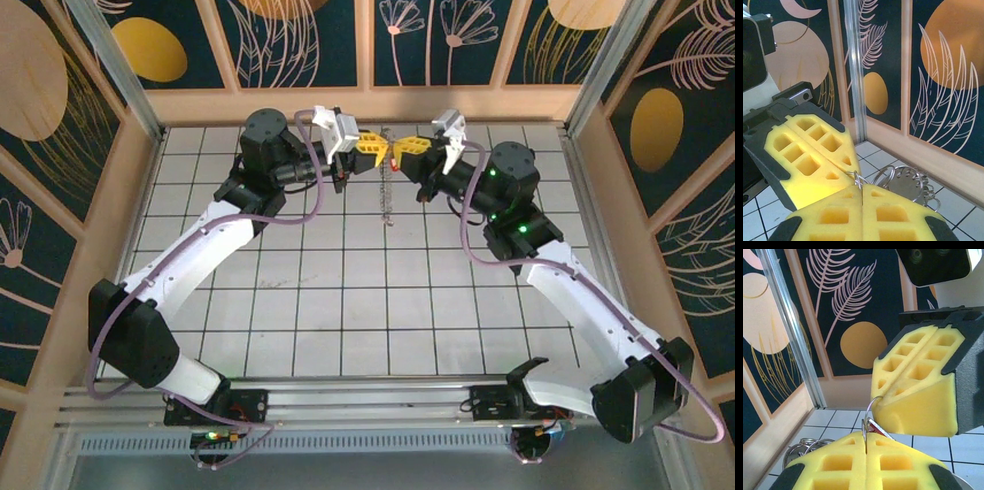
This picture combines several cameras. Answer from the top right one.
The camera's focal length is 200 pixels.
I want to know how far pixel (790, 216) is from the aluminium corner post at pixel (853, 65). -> Measured point to point, pixel (790, 216) and the aluminium corner post at pixel (853, 65) are 808 mm apart.
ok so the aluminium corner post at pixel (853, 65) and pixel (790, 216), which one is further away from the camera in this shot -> Checking the aluminium corner post at pixel (853, 65) against pixel (790, 216), the farther from the camera turns out to be the aluminium corner post at pixel (853, 65).
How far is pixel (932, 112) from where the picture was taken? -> Seen from the camera, pixel (932, 112) lies at a depth of 618 mm.
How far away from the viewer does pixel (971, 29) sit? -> The range from the camera to pixel (971, 29) is 461 mm.
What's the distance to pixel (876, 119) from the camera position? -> Measured from the camera, pixel (876, 119) is 869 mm away.
